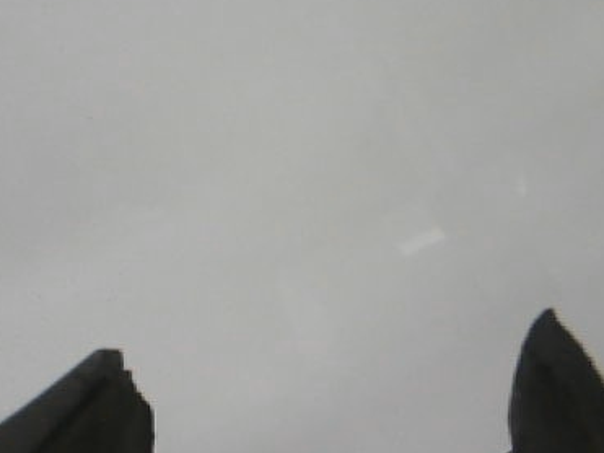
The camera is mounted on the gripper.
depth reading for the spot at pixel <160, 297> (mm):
323
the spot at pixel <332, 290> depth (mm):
348
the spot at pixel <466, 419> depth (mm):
405
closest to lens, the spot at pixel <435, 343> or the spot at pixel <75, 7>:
spot at pixel <75, 7>
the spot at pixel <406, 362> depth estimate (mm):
377
